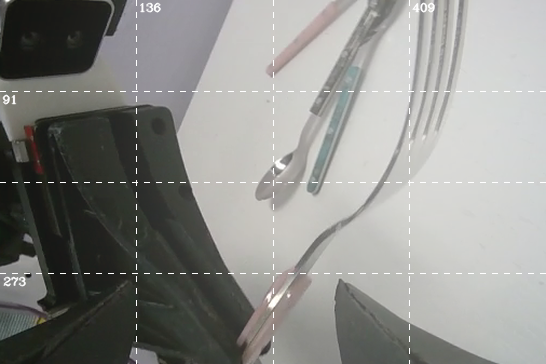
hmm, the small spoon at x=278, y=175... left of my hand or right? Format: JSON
{"answer": "right"}
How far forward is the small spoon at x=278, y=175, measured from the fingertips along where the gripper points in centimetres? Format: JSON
{"answer_cm": 22.8}
